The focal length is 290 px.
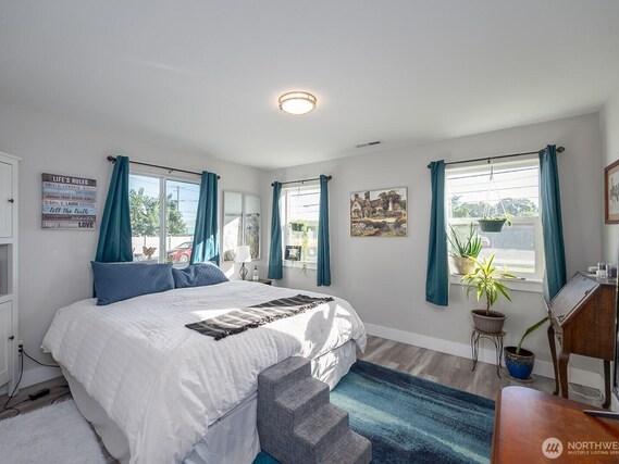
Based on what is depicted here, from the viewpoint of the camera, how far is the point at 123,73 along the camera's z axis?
2024 millimetres

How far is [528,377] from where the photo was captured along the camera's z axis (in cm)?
291

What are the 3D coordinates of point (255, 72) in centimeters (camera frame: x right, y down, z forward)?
(-39, -114, 204)

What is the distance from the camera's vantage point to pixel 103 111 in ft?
8.68

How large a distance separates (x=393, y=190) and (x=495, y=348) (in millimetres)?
2152

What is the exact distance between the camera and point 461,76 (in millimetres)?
2176

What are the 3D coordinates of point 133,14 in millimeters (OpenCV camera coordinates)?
(-938, -1154, 1484)

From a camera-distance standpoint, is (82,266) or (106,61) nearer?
(106,61)

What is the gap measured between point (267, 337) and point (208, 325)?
44cm

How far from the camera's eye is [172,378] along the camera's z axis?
1.50m

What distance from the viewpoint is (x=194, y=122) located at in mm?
2924

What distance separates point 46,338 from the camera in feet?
8.24

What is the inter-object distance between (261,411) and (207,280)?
2.05 m

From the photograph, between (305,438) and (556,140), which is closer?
(305,438)

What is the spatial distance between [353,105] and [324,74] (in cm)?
60

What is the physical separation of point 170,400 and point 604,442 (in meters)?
1.83

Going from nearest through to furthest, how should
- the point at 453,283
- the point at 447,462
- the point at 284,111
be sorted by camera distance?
1. the point at 447,462
2. the point at 284,111
3. the point at 453,283

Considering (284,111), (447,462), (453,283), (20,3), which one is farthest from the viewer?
(453,283)

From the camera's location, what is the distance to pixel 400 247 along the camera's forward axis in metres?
3.93

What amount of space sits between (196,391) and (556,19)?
9.18 ft

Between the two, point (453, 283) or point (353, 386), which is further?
point (453, 283)

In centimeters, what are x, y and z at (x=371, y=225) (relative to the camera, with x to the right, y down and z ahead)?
(87, -9, 414)

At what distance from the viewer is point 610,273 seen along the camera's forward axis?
229 cm
